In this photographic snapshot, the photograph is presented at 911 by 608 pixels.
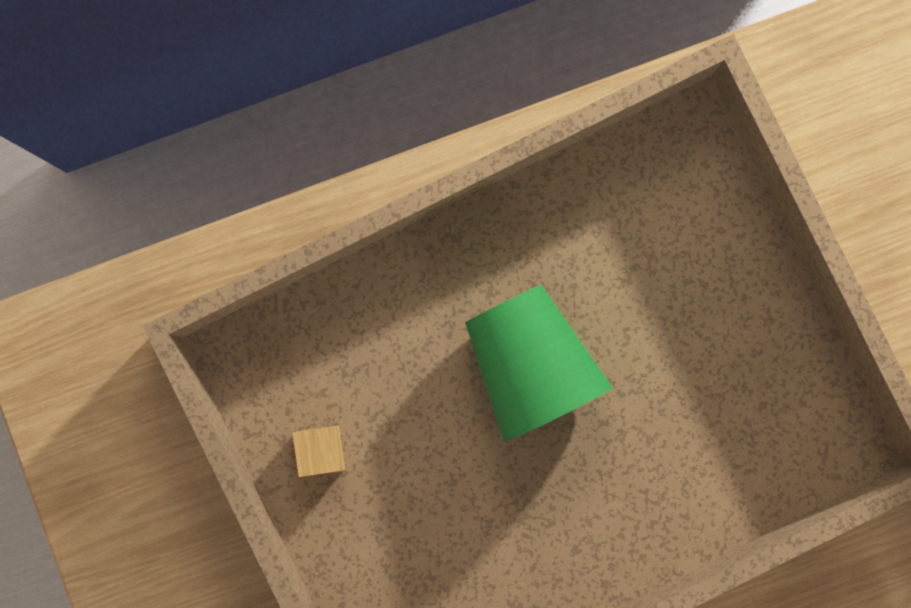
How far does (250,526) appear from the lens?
1.364 meters

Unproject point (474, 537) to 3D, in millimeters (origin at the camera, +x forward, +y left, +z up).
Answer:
(1436, -12, -148)

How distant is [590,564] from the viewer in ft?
4.710

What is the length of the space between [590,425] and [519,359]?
3.66 inches

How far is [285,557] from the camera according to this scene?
55.27 inches

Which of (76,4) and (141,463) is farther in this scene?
(76,4)

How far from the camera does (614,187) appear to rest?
144.4 centimetres

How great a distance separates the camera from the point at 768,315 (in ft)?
4.730

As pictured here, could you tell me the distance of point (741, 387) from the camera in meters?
1.440

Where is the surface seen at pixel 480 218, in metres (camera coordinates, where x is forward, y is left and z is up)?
(1.444, -0.016, 0.054)

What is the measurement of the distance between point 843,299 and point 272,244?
361 millimetres

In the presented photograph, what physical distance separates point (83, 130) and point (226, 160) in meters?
0.237

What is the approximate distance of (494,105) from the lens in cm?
225.6

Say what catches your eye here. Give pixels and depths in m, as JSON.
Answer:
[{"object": "cube", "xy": [318, 450], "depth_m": 1.410}]

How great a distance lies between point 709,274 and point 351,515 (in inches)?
10.81

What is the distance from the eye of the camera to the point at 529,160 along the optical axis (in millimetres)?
1401
